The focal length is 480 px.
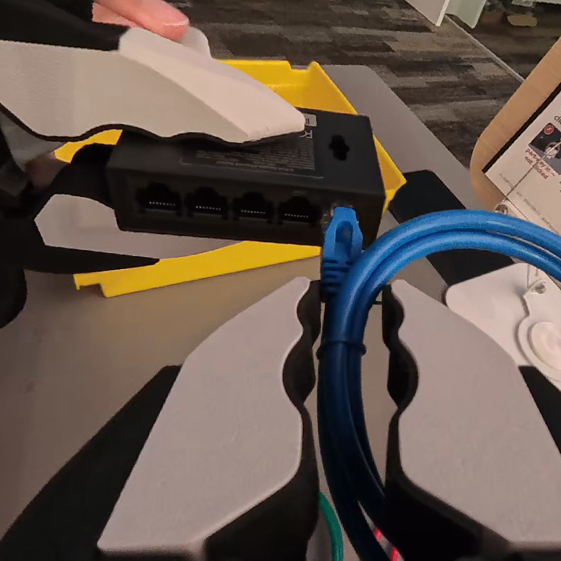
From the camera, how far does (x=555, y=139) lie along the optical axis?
36.5 cm

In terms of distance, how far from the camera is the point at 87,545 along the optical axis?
0.218ft

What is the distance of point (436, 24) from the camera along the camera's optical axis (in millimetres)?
3135

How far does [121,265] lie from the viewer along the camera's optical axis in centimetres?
19.6

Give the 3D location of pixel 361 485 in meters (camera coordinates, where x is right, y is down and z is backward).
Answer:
(0.022, 0.054, -0.119)

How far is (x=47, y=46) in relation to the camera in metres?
0.146

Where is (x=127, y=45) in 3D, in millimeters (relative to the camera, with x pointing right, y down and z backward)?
(-39, -64, -145)

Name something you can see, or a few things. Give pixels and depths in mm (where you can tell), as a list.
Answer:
- yellow bin [220,265]: 462 mm
- coiled blue cord [496,247]
- black switch [245,173]: 151 mm

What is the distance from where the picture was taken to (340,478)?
4.82 inches

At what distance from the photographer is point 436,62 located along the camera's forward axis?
275.0 cm

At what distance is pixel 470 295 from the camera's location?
1.662 feet
